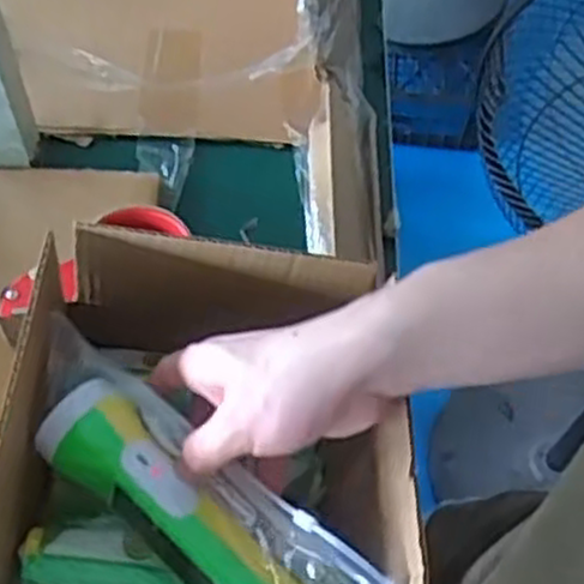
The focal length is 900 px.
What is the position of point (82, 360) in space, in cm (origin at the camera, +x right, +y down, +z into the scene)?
(-11.3, 3.7, 48.3)

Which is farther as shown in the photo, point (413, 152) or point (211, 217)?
point (413, 152)

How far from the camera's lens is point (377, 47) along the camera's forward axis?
2.627 ft

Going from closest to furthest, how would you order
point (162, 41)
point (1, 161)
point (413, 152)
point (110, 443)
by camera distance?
point (110, 443) < point (1, 161) < point (162, 41) < point (413, 152)

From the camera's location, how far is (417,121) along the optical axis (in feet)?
5.29

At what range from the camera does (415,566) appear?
1.368ft

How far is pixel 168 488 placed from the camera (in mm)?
451

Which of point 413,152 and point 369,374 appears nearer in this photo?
point 369,374

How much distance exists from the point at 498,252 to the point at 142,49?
1.542ft

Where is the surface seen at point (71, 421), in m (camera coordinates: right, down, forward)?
(-0.115, 0.068, 0.469)

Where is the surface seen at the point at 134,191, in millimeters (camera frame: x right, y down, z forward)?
(-126, -81, 710)

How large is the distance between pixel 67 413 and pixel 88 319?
9.5 centimetres

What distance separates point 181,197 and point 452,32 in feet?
3.42

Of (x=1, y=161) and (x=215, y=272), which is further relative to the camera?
(x=1, y=161)

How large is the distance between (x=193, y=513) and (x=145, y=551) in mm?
47

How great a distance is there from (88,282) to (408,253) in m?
1.03

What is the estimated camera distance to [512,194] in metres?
0.73

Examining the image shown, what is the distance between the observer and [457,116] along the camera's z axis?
158.9 centimetres

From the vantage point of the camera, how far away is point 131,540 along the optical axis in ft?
1.55

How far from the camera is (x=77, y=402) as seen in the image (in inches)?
18.47

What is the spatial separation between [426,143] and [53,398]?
1.28 metres

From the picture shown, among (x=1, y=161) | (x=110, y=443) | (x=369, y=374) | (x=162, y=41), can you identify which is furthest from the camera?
(x=162, y=41)

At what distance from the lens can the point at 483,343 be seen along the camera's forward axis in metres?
0.39
